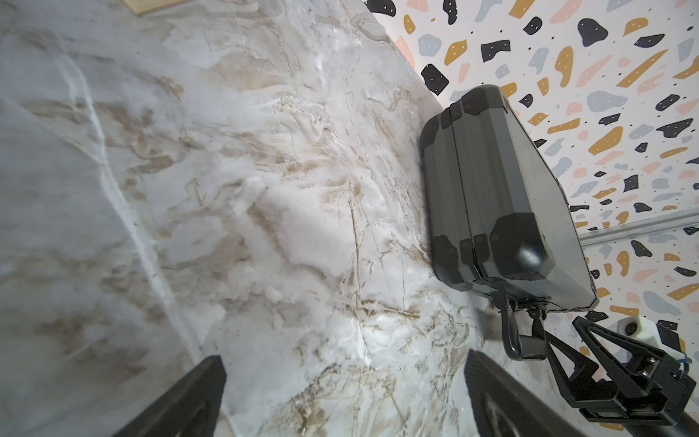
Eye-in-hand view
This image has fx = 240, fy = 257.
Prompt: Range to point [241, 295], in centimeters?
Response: 14 centimeters.

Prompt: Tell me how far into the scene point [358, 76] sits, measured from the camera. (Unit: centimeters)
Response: 28 centimeters.

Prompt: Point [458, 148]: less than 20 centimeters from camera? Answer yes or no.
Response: No.

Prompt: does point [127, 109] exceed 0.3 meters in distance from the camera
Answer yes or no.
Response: No.

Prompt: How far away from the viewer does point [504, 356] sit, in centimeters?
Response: 33 centimeters.

